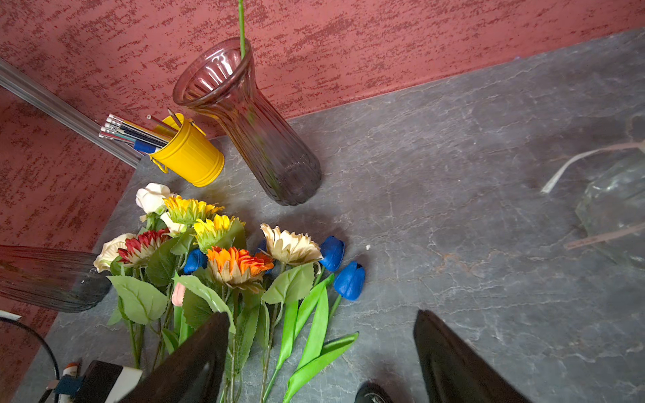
[request] What offset, measured in the gripper's frame, separates the fingertips from the stem @ (243,44), in metres? Number only. Positive means right and up and forward.
[reply] [-0.076, 0.114, 0.199]
